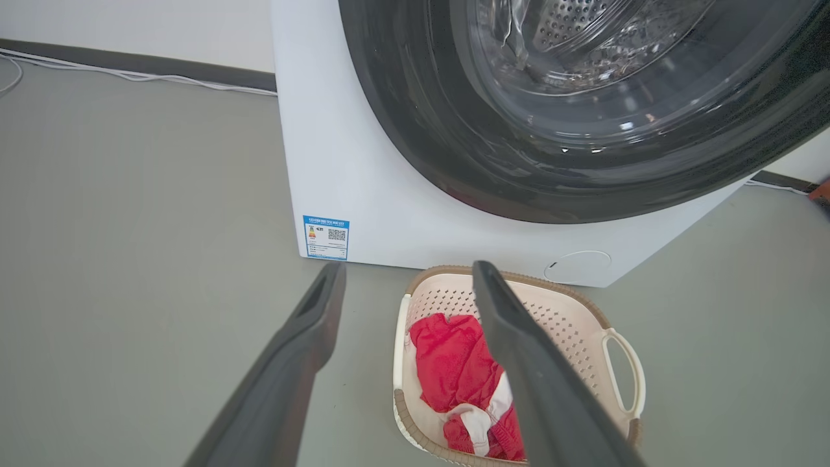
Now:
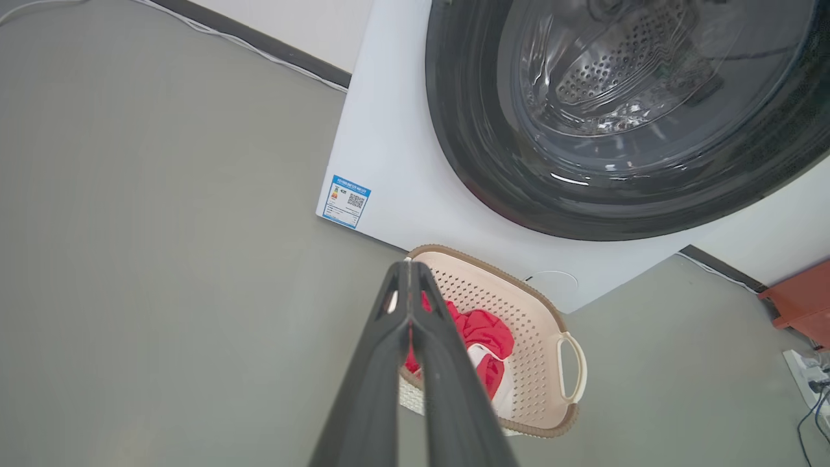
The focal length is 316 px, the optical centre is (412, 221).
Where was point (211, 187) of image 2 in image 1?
[179, 255]
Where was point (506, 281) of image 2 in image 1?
[527, 284]
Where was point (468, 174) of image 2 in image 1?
[449, 179]
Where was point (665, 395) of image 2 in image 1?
[732, 350]
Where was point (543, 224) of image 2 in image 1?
[554, 212]
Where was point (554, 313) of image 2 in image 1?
[591, 308]
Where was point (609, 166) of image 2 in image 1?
[625, 125]
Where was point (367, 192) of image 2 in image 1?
[345, 223]
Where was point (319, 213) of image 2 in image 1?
[303, 254]
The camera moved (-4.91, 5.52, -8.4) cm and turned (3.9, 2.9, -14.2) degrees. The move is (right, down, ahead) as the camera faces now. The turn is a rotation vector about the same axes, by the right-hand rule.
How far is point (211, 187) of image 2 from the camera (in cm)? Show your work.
Same point in image 1: (179, 255)
Lens distortion: small
With the camera's turn undone = (179, 255) rotated by (-3.9, -2.9, 14.2) degrees = (149, 215)
Shift in x = 149 − 211 = -62 px
Pixels from centre = 149 − 412 = -263 px
Depth = (focal length × move right − pixels from centre × move ahead) / shift = (316 × (-4.91) − (-263) × (-8.4)) / (-62) = (-1551.56 − 2209.2) / (-62) = -3760.76 / (-62) = 60.7 cm
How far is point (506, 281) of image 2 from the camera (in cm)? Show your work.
Same point in image 1: (527, 284)
Lens distortion: small
With the camera's turn undone = (527, 284) rotated by (-3.9, -2.9, 14.2) degrees = (490, 330)
Shift in y = 330 − 281 = 49 px
Pixels from centre = 330 − 221 = 109 px
Depth = (focal length × move down − pixels from centre × move ahead) / shift = (316 × 5.52 − 109 × (-8.4)) / 49 = (1744.32 − (-915.6)) / 49 = 2659.92 / 49 = 54.3 cm
